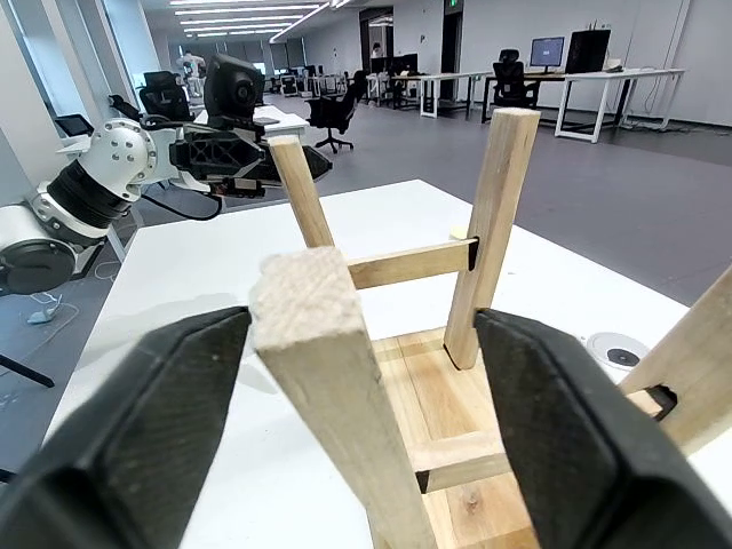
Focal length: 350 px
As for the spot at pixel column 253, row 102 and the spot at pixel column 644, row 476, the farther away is the spot at pixel column 253, row 102.
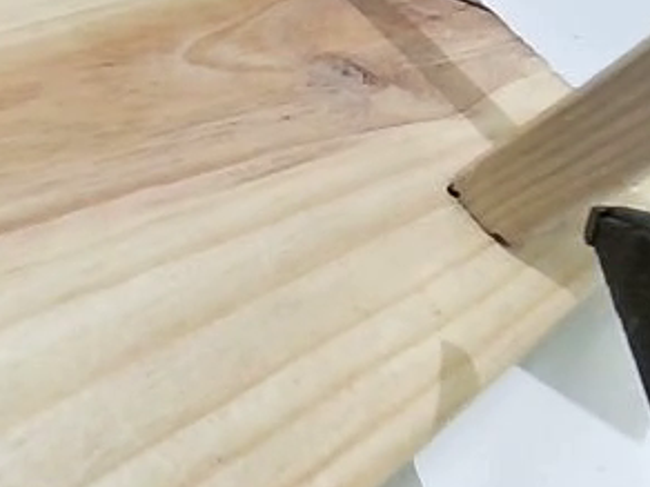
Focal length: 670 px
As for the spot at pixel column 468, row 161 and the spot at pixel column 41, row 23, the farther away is the spot at pixel column 468, row 161.
